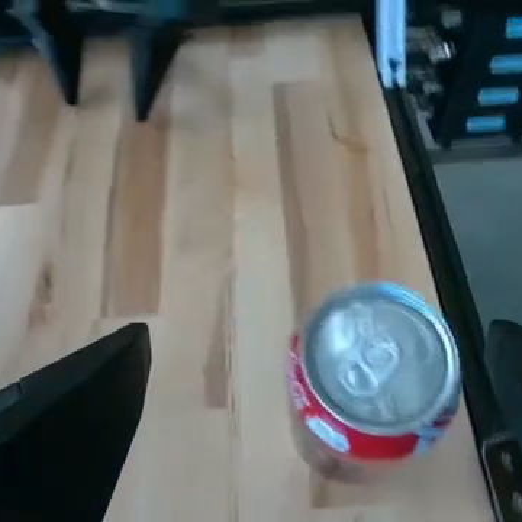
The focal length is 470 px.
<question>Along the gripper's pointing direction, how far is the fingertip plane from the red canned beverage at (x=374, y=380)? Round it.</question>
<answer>The red canned beverage at (x=374, y=380): 7 centimeters.</answer>
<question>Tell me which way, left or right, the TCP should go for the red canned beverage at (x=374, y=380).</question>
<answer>Pretty sure it's right.</answer>
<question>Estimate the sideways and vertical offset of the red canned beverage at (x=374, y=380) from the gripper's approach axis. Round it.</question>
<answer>It's 3 centimeters to the right and 6 centimeters down in the gripper's frame.</answer>
